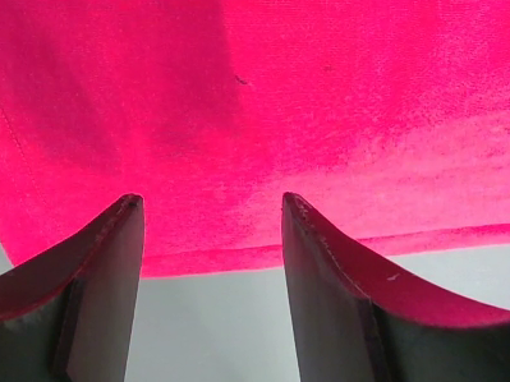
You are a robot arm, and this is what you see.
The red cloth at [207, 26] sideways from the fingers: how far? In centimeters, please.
0.1 cm left.
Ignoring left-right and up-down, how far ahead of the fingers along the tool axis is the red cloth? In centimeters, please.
Around 2.4 cm.
